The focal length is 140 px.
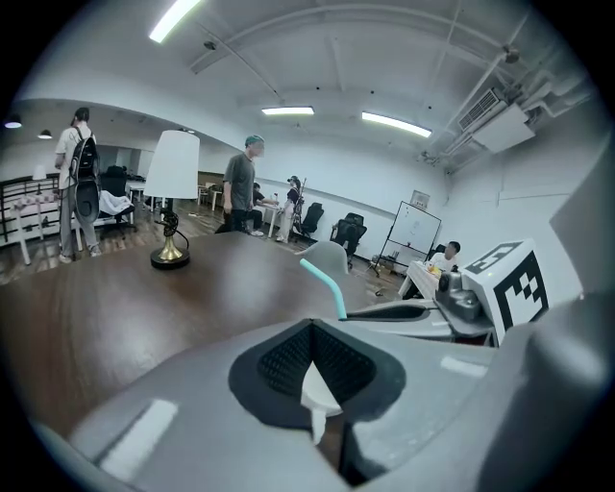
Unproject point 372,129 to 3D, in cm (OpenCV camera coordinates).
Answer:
(141.9, -265.2, 255.0)

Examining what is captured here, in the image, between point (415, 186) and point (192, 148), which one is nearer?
point (192, 148)

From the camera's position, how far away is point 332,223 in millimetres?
3728

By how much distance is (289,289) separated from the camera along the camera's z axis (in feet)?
1.44

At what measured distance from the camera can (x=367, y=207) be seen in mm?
3350

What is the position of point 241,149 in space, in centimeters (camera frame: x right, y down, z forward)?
(-199.9, -294.7, 362.4)

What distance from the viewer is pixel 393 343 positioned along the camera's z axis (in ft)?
0.20

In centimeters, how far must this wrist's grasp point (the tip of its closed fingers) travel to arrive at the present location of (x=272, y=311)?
26.0

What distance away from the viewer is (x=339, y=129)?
2.95 meters

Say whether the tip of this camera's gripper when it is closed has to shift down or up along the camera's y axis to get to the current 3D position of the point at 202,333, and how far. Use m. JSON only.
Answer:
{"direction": "down", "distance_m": 0.107}

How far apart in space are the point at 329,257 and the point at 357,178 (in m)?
3.01

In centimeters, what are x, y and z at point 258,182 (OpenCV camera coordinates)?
(-157.0, -208.4, 422.7)

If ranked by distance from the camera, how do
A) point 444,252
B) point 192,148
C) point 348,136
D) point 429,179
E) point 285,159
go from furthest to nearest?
1. point 285,159
2. point 348,136
3. point 429,179
4. point 444,252
5. point 192,148

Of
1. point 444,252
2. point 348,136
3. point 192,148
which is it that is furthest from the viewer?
point 348,136

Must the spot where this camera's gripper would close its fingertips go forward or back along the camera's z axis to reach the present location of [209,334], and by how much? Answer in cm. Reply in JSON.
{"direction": "forward", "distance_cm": 10.5}

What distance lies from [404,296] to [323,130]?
4.13m

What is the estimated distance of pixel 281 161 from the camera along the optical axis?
3838 millimetres

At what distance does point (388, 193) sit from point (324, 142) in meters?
2.12

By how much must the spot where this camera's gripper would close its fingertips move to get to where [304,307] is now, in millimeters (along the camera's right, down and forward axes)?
(-20, 109, 264)

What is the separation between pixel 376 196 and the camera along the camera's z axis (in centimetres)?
320.3

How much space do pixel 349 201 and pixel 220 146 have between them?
4397 millimetres

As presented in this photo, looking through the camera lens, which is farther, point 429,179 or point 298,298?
point 429,179

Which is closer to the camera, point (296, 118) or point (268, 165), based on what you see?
point (296, 118)

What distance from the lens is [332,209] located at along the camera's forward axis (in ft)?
11.99

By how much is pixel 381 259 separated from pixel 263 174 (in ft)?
13.63

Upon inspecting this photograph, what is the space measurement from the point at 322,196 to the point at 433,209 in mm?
2811

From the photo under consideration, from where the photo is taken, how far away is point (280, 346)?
0.07 m
